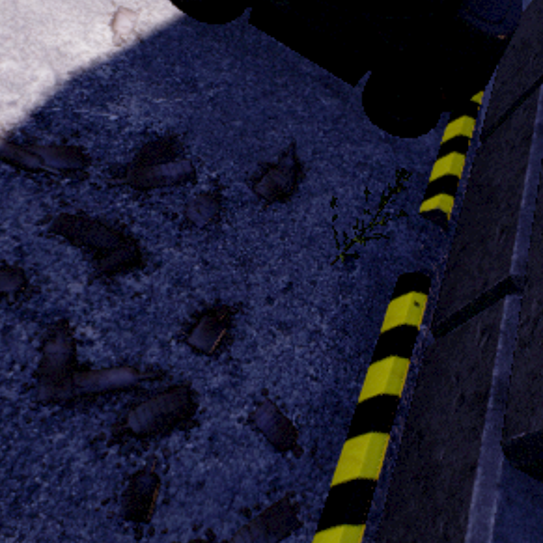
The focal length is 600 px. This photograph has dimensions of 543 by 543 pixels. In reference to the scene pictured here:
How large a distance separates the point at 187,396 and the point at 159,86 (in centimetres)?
202

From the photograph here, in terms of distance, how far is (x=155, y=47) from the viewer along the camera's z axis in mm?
4106

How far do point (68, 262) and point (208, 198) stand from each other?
0.87 m

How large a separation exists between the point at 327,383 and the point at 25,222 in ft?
5.97

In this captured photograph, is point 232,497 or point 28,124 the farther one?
point 28,124

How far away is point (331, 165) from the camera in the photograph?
4161 millimetres

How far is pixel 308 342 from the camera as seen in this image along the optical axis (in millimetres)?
3530

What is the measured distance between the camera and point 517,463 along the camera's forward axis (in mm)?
2461

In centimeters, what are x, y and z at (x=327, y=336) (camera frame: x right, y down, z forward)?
(35, 37, 358)

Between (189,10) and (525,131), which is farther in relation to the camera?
(189,10)

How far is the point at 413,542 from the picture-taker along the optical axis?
2.85m

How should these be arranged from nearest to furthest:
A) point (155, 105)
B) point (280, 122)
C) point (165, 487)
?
point (165, 487), point (155, 105), point (280, 122)

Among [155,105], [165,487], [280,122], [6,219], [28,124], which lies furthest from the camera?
[280,122]

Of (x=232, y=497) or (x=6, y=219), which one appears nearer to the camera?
(x=232, y=497)

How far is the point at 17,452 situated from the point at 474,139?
12.8 feet

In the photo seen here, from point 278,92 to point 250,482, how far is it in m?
2.62

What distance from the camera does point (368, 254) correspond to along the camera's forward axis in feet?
12.9

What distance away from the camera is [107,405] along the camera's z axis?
10.1 feet

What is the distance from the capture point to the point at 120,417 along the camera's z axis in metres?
3.07

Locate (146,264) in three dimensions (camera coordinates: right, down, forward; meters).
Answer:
(-0.65, -0.06, 3.43)

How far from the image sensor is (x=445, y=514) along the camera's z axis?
270 centimetres

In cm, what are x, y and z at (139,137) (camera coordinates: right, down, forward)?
(-78, -84, 376)

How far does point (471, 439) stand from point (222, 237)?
5.87ft
